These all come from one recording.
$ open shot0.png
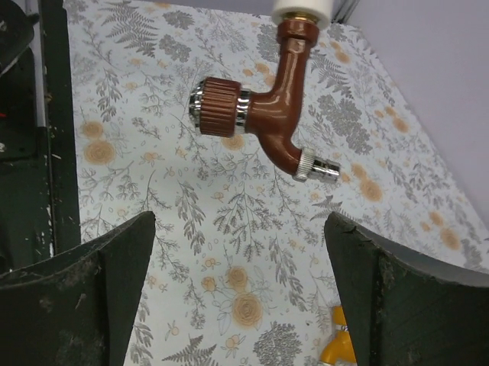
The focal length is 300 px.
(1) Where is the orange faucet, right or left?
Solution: right
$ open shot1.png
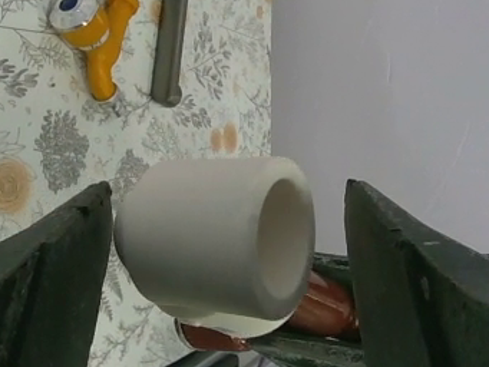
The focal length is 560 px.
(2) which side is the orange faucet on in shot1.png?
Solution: left
